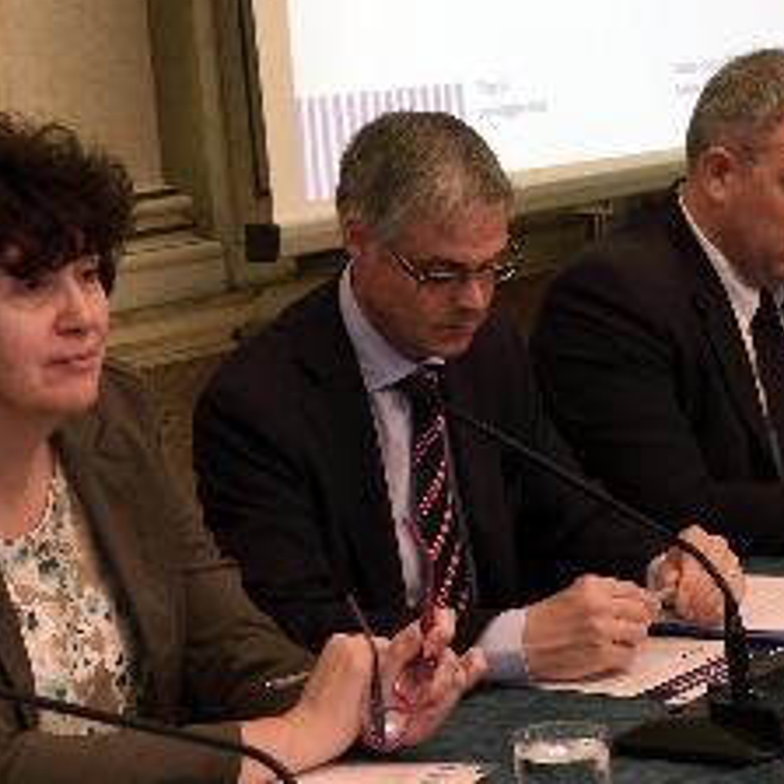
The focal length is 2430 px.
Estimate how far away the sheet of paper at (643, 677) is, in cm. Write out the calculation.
Edges: (534, 685), (697, 695)
True size ≈ 16.9 cm
Size in pixels = sqrt((697 - 534)^2 + (695 - 685)^2) = 163 px
Distance from the camera = focal length * true size / size in pixels = 2430 * 16.9 / 163 = 251.9 cm
